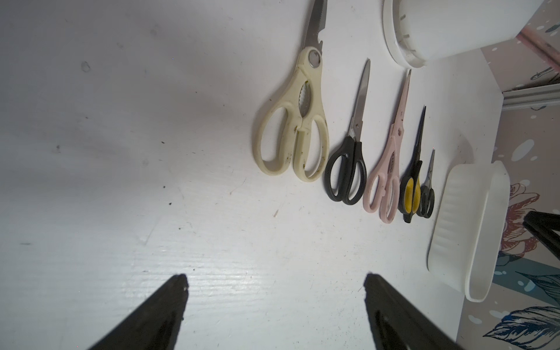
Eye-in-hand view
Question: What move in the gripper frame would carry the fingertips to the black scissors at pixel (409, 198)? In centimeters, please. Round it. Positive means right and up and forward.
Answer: 21, -9, 20

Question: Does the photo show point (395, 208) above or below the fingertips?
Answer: above

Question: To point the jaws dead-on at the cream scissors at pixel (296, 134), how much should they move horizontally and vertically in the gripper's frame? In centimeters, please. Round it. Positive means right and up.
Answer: 2, 3

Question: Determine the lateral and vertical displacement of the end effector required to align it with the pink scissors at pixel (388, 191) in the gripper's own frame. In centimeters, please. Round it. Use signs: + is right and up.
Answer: 16, -6

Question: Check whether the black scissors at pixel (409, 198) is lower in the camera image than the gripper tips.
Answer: no

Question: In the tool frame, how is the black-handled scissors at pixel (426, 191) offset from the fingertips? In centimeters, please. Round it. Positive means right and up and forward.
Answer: 27, -10, 24

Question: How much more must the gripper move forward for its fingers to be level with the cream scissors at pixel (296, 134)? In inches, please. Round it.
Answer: 5

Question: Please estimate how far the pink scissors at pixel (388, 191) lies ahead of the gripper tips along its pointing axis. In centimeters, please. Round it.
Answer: 18

